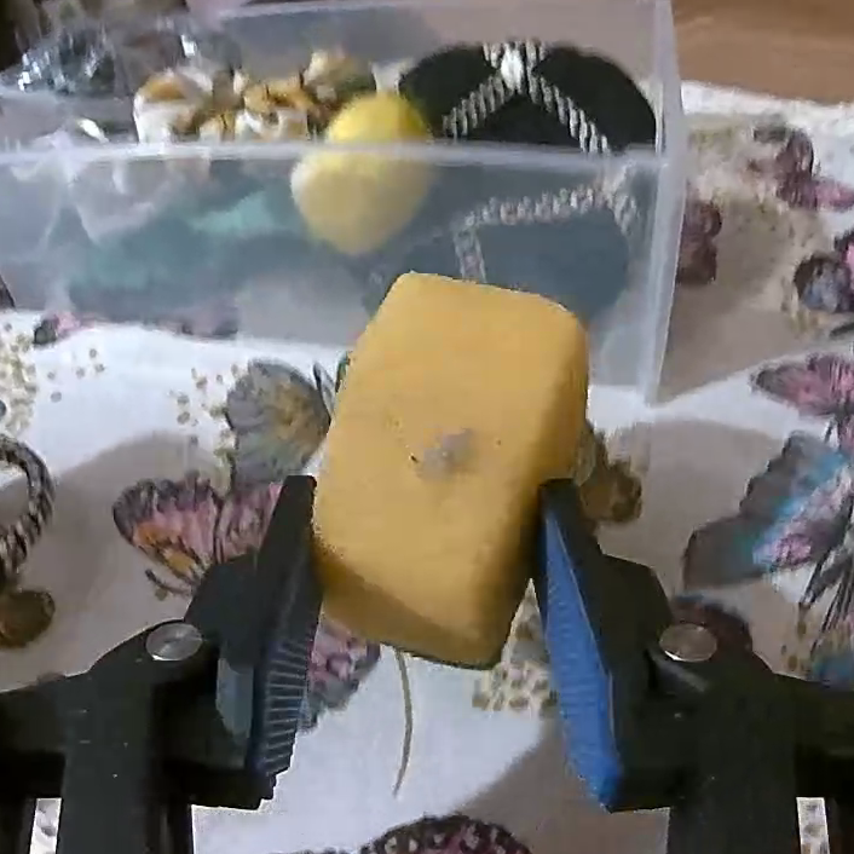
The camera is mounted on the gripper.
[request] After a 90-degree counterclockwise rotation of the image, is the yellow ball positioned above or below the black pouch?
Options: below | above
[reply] below
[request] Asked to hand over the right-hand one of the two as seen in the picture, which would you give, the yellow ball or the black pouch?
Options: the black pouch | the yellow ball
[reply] the black pouch
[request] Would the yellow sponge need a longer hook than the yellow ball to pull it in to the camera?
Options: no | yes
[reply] no
